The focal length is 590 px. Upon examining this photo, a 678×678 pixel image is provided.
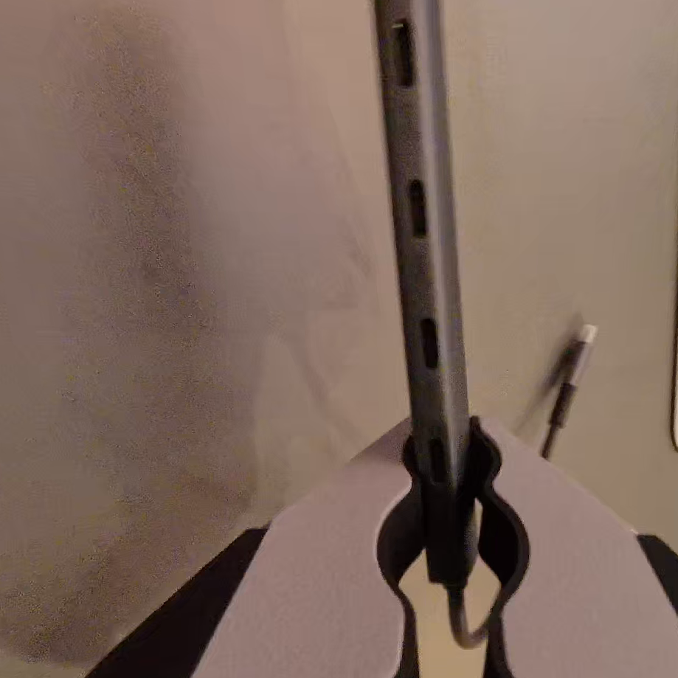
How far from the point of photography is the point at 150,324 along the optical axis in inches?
5.42

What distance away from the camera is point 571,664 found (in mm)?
62

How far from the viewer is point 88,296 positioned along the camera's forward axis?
0.430ft

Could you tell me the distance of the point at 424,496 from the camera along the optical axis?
108 millimetres

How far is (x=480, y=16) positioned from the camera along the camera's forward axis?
0.194 m

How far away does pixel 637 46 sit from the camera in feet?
0.821

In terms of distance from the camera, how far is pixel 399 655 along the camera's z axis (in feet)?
0.218

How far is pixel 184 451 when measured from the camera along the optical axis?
14.1 centimetres

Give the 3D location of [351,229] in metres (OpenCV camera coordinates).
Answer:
(0.006, -0.025, 0.168)

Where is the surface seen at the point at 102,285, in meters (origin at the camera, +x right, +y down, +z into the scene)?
(-0.044, -0.007, 0.132)

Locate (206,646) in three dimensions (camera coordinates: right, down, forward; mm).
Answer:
(-17, 40, 73)

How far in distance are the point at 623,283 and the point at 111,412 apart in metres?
0.218

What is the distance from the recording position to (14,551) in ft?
0.398
